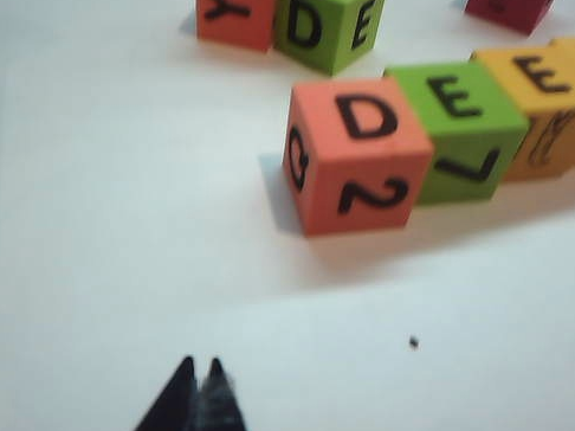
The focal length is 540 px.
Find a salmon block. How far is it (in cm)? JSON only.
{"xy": [354, 156], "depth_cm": 21.9}
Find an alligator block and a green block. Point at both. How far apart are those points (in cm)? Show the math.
Alligator block: at (551, 103), depth: about 25.1 cm
Green block: at (460, 129), depth: about 23.5 cm
Gap in the image plane: about 5.0 cm
Depth gap = 25.1 - 23.5 = 1.6 cm
Straight-line distance = sqrt(gap in the image plane^2 + depth gap^2) = sqrt(5.0^2 + 1.6^2) = 5.2 cm
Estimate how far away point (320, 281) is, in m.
0.23
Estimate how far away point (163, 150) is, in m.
0.29
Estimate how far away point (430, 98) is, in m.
0.25
